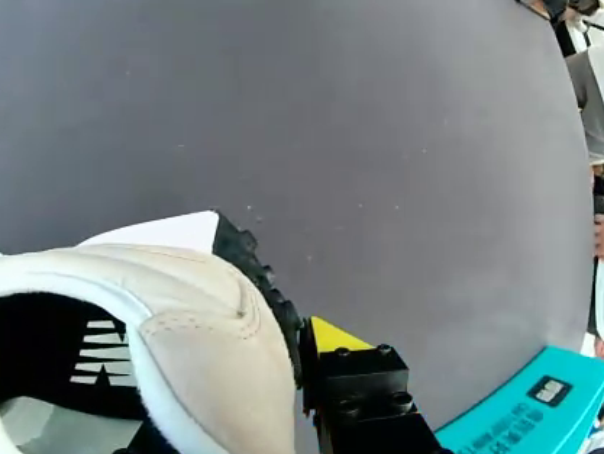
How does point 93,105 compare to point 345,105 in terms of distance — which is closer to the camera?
point 93,105

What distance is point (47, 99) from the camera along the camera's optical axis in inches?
6.20

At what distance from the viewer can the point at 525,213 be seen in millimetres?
306

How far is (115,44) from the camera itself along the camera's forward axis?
0.563 feet

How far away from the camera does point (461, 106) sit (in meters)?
0.268

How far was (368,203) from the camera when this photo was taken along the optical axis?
237 mm

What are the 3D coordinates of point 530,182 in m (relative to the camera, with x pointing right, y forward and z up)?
(0.295, 0.311, 0.050)

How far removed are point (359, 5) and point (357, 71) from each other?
0.079 meters

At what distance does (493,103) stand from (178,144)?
0.333 m

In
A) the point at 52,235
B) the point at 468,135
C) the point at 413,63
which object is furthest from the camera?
the point at 468,135

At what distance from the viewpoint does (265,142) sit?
0.692ft

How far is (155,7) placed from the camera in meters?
0.179

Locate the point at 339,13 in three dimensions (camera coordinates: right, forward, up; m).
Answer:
(0.037, 0.225, 0.189)

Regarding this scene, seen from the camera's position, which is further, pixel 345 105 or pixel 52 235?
pixel 345 105

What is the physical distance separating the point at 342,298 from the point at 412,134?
0.151 meters

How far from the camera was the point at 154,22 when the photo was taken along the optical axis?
0.180 metres

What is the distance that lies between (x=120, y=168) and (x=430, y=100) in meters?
0.271
